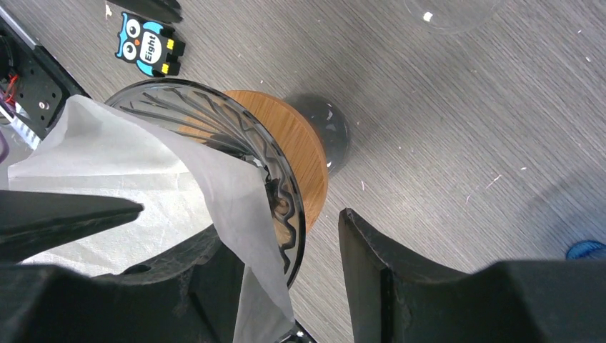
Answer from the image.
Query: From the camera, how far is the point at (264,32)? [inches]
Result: The point at (264,32) sits about 11.7 inches away.
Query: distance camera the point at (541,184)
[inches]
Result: Estimated at 10.3 inches.
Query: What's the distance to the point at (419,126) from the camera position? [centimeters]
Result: Roughly 27.9 centimeters.
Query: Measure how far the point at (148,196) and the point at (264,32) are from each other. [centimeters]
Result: ~22.1 centimeters
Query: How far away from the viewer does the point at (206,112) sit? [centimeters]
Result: The depth is 12.2 centimeters.
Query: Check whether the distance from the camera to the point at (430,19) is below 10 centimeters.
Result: no
